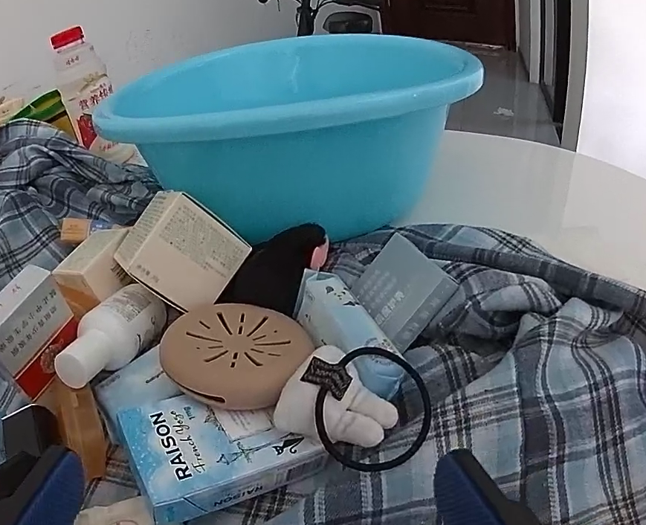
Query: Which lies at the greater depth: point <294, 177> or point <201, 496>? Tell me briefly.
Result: Point <294, 177>.
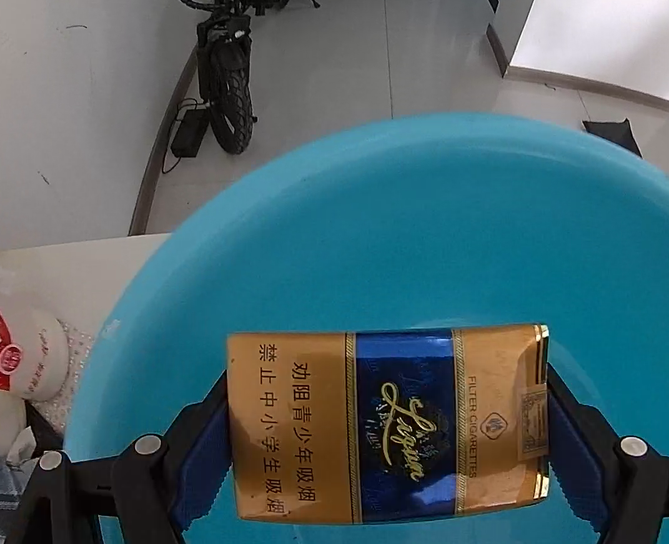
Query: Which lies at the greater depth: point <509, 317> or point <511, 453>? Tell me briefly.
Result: Point <509, 317>.
